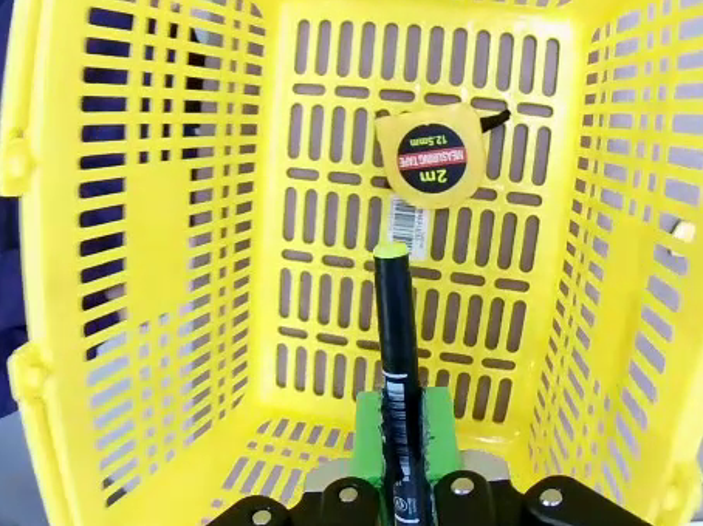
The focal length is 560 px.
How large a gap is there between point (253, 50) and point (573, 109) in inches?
7.60

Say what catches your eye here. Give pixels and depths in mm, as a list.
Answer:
- small round yellow-and-black tape measure (428, 157): 306 mm

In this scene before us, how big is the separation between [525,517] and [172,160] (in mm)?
227

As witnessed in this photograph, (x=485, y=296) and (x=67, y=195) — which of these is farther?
(x=485, y=296)

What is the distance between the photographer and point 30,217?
0.627 ft

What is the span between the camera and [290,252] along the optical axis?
0.367m

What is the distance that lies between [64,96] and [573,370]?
270mm

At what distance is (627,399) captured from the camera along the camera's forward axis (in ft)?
0.661

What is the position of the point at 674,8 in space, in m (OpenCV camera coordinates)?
(0.123, -0.097, 0.174)

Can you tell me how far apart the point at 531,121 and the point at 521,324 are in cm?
12.5

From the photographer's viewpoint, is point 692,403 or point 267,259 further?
point 267,259

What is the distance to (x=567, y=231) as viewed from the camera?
1.024 ft

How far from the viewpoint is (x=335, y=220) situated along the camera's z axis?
1.161ft

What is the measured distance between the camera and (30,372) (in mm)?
198

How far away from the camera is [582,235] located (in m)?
0.281

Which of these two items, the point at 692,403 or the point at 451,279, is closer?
the point at 692,403

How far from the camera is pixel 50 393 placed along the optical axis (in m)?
0.207

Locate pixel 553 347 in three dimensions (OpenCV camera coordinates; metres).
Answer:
(0.121, 0.051, 0.319)
